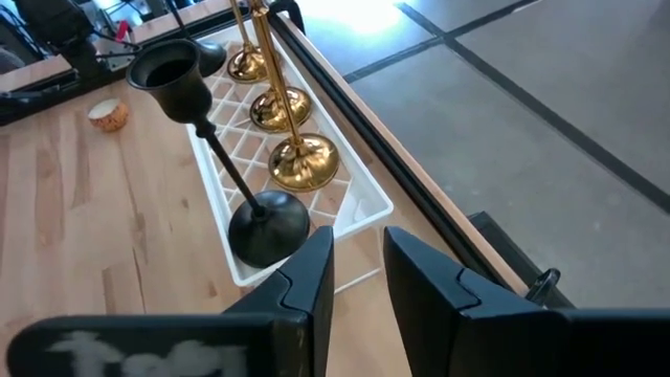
(1) Looking at this photo, is pixel [203, 258] farther from the camera than pixel [268, 297]? (yes/no)
Solution: yes
(2) Looking at this photo, is pixel [360, 44] farther from the camera than pixel [366, 323]? (yes/no)
Solution: yes
(3) Looking at this photo, is pixel [333, 58] farther from the camera than pixel [25, 185]? (yes/no)
Solution: yes
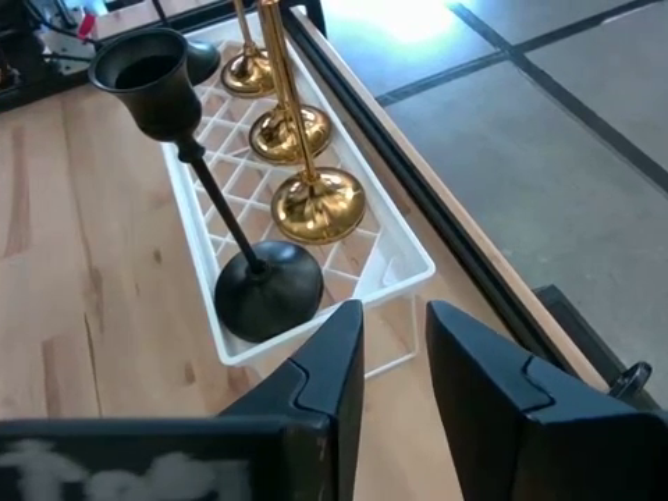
(4) Looking at this photo, is pixel [181, 173] farther from the camera than pixel [11, 29]? (yes/no)
Solution: no
(5) Looking at this photo, is pixel [518, 265] farther from the camera than pixel [425, 265]? (yes/no)
Solution: yes
(6) Looking at this photo, is pixel [409, 22] farther from the camera than pixel [221, 152]? (yes/no)
Solution: yes
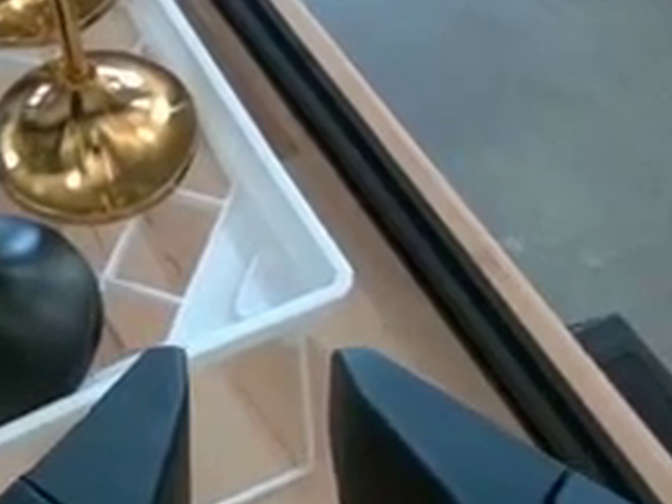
(7) Looking at this photo, is pixel [661, 343] farther from the camera than pixel [38, 119]? (yes/no)
Solution: yes
(8) Looking at this photo, is pixel [119, 150] farther from the camera than pixel [415, 188]? (yes/no)
Solution: no
(9) Looking at this photo, is pixel [567, 415] farther from the camera than pixel [499, 141]? (yes/no)
Solution: no
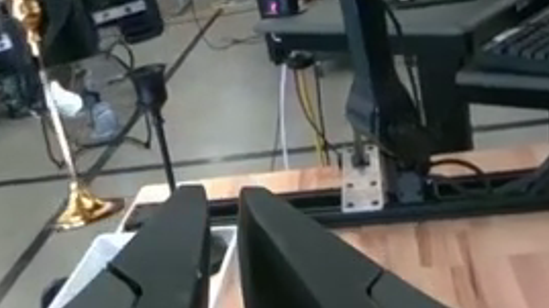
(10) Looking at this photo, is pixel [196, 231] farther from the camera than pixel [482, 280]? (yes/no)
Solution: no
(11) Looking at this photo, is pixel [382, 72] farther from the camera than pixel [190, 217]? (yes/no)
Solution: yes
(12) Looking at this photo, is pixel [398, 82] farther from the camera than pixel [505, 286]? (yes/no)
Solution: yes
